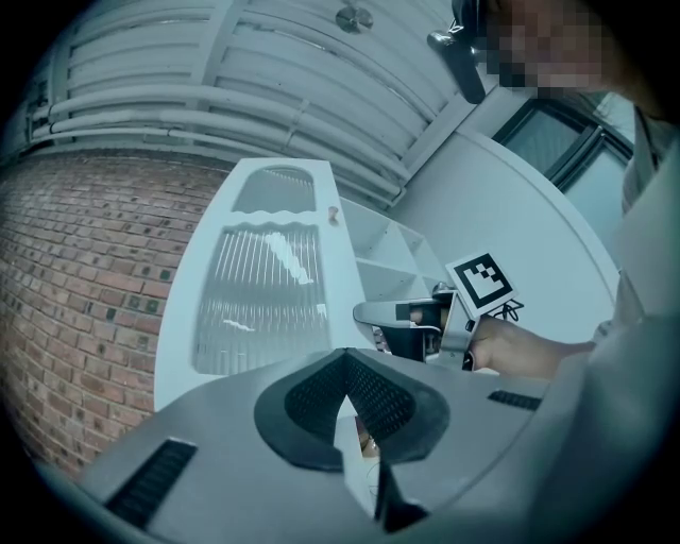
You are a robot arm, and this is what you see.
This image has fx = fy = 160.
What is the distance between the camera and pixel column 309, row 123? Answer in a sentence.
From the viewpoint of this photo, pixel column 309, row 123 is 76.4 cm away.
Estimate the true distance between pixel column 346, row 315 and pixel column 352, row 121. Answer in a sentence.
Pixel column 346, row 315 and pixel column 352, row 121 are 158.3 cm apart.
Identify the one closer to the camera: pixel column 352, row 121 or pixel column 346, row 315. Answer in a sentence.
Between pixel column 352, row 121 and pixel column 346, row 315, the one that comes first in depth is pixel column 346, row 315.
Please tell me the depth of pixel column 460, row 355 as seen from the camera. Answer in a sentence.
From where the picture was taken, pixel column 460, row 355 is about 14.4 cm away.
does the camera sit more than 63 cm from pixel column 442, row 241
Yes
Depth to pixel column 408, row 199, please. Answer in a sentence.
Pixel column 408, row 199 lies at roughly 145.4 cm from the camera.
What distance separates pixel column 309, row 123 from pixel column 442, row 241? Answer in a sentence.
Pixel column 442, row 241 lies at a distance from pixel column 309, row 123 of about 123.0 cm.
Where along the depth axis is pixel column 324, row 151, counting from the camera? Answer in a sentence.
Looking through the camera, pixel column 324, row 151 is about 94.1 cm away.
